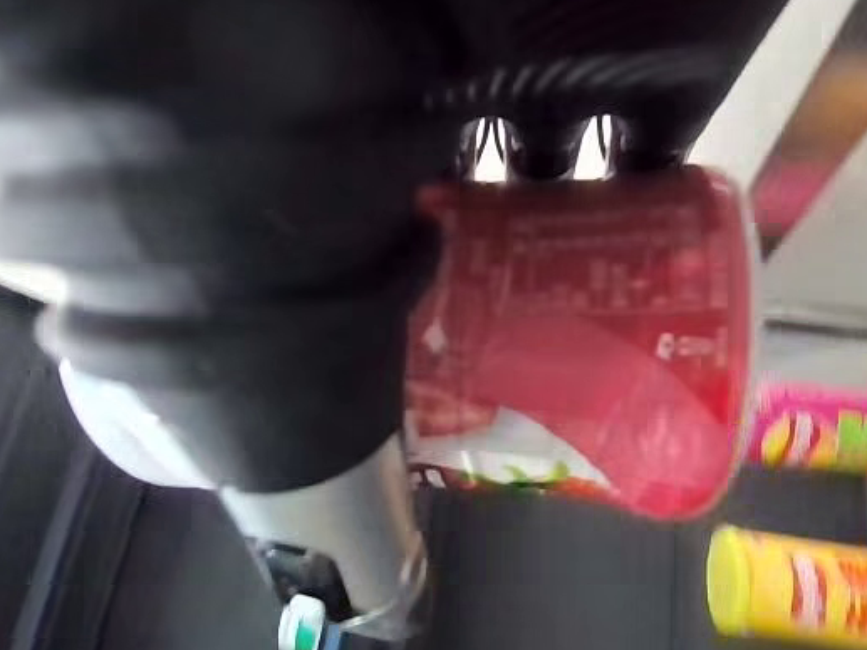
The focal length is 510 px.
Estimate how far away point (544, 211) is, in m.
0.087
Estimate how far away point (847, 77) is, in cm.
18.9
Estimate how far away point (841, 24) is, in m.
0.173
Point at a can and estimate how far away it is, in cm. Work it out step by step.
Pixel: (782, 587)
Edges: (846, 649), (860, 548)
Size in pixels = sqrt((860 - 846)^2 + (649 - 548)^2) = 102 px
Actual size: about 6.9 cm
Depth = focal length * actual size / size in pixels = 510 * 6.9 / 102 = 34.5 cm
